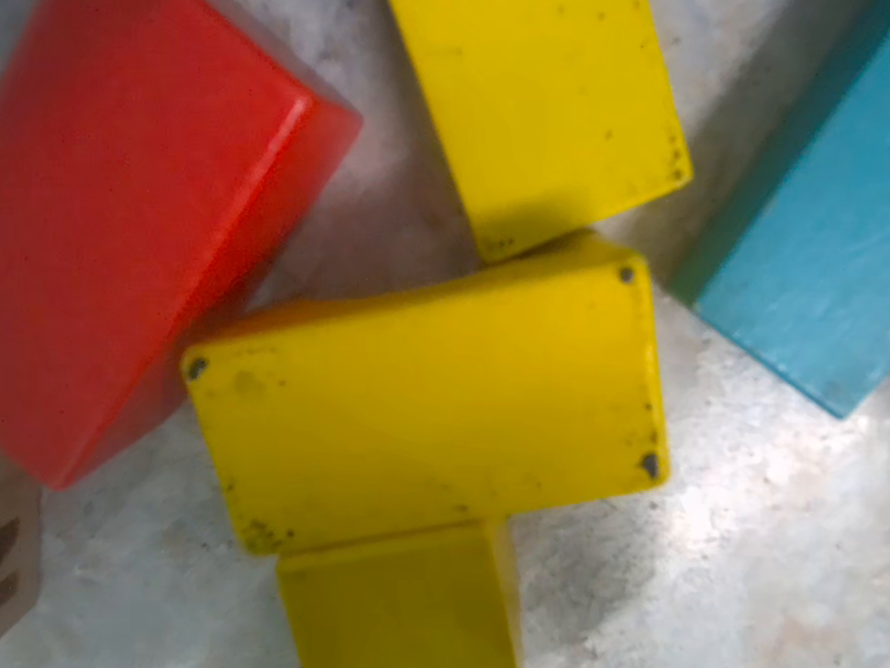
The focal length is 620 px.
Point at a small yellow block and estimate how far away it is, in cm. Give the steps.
Position in the image: (401, 606)
Edges: (300, 655), (518, 616)
Apparent span = √((518 − 300)² + (655 − 616)²) = 221 px
Actual span ≈ 3.1 cm
Distance from the camera = focal length × actual span ÷ apparent span = 620 × 3.1 ÷ 221 = 8.7 cm
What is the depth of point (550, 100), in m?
0.079
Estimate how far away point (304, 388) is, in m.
0.077
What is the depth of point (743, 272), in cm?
8.4
